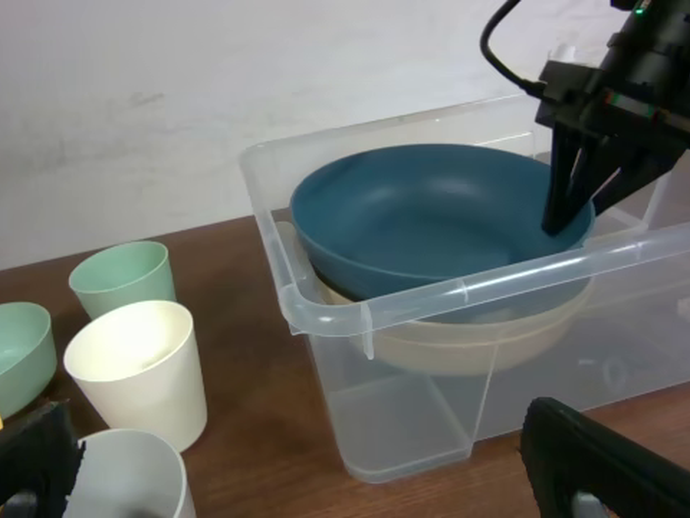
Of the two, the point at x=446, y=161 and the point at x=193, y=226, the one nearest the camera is the point at x=446, y=161.
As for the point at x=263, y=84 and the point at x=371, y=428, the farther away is the point at x=263, y=84.
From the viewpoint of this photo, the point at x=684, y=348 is 294 millimetres away.
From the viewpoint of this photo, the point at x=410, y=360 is 219 millimetres away.
